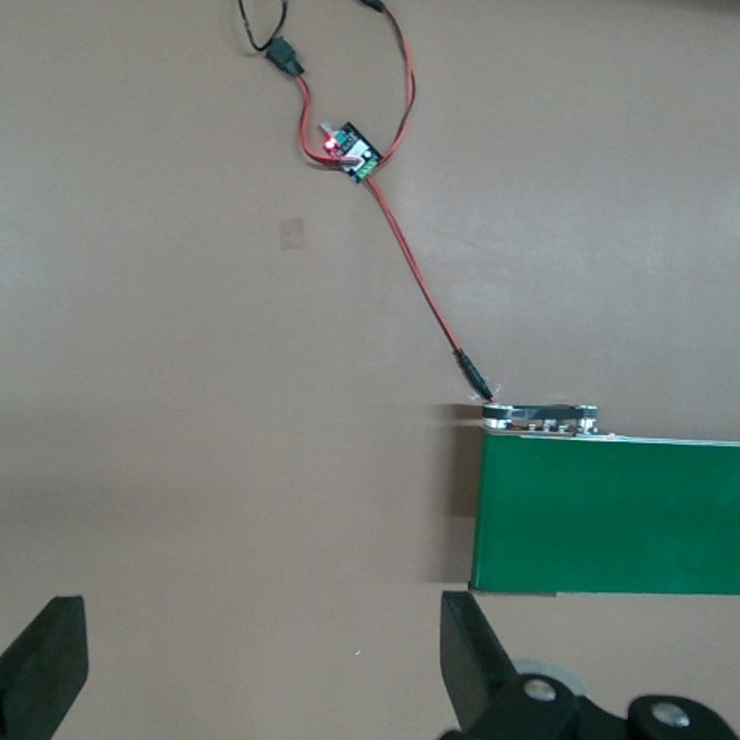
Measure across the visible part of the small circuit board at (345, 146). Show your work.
Real span ≈ 6.4 cm
Opposite edges: (324, 125), (372, 172)
Span in pixels = √((372 - 324)² + (172 - 125)²) = 67 px
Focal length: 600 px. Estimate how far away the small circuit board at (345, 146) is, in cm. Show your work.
Depth = focal length × real span / span in pixels = 600 × 6.4 / 67 = 57.3 cm
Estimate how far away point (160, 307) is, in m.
0.586
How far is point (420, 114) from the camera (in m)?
0.583
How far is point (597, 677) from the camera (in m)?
0.658
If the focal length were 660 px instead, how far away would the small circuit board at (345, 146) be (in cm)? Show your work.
Depth = focal length × real span / span in pixels = 660 × 6.4 / 67 = 63.0 cm
